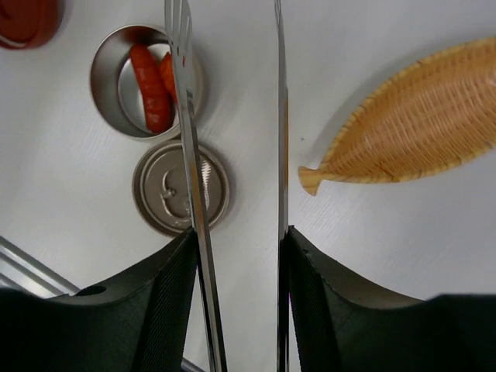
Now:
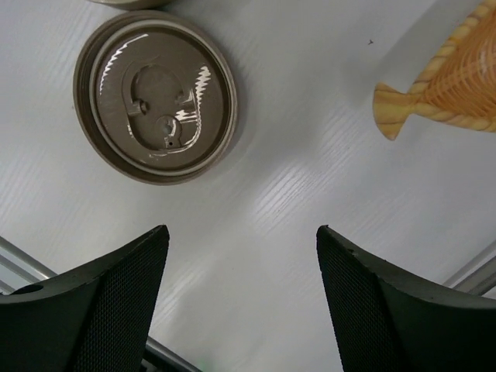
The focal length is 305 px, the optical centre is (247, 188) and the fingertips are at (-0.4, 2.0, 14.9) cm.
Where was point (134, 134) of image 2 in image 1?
[168, 209]
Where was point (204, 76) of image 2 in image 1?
[206, 170]
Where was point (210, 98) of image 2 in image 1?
[212, 182]
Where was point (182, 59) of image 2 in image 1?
[193, 162]
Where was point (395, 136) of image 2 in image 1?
[315, 193]
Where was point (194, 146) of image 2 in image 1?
[205, 212]
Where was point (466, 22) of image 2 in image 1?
[346, 124]
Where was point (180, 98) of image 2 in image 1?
[193, 184]
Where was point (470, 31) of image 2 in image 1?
[348, 130]
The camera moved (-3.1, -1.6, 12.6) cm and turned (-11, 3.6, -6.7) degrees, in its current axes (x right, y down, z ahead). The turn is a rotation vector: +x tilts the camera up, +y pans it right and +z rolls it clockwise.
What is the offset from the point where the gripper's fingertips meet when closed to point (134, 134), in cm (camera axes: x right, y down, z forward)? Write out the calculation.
Same point in image 1: (168, 209)
Lens distortion: small
Corrected for the turn = (168, 209) rotated by (11, -3.6, 6.7) degrees = (148, 139)
Parallax in x = 148 - 134 = 14 px
Pixels from centre = 148 - 247 = -99 px
Depth = (focal length · move right - pixels from centre · move ahead) / parallax = (305 · (-3.1) - (-99) · 12.6) / 14 = (-945.5 - (-1247.4)) / 14 = 301.9 / 14 = 21.6 cm
Right of the camera = (x - centre x) · depth / focal length = (134 - 247) · 21.6 / 305 = -8.0 cm
Down from the camera = (y - centre y) · depth / focal length = (134 - 188) · 21.6 / 305 = -3.8 cm
From the fingertips = (right, down, depth) - fingertips = (-8.0, -3.8, 21.6) - (-0.4, 2.0, 14.9) = (-7.6, -5.8, 6.7) cm
Would the fingertips close on that exact spot? no
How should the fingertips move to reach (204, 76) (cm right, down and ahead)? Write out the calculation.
Same point in image 1: (206, 170)
Lens distortion: small
Corrected for the turn = (206, 170) rotated by (11, -3.6, 6.7) degrees = (191, 103)
Parallax in y = 103 - 76 = 27 px
Pixels from centre = 103 - 188 = -85 px
Depth = (focal length · move down - pixels from centre · move ahead) / parallax = (305 · (-1.6) - (-85) · 12.6) / 27 = (-488 - (-1071)) / 27 = 583 / 27 = 21.6 cm
Right of the camera = (x - centre x) · depth / focal length = (204 - 247) · 21.6 / 305 = -3.0 cm
Down from the camera = (y - centre y) · depth / focal length = (76 - 188) · 21.6 / 305 = -7.9 cm
From the fingertips = (right, down, depth) - fingertips = (-3.0, -7.9, 21.6) - (-0.4, 2.0, 14.9) = (-2.6, -9.9, 6.7) cm
Would the fingertips close on that exact spot? no
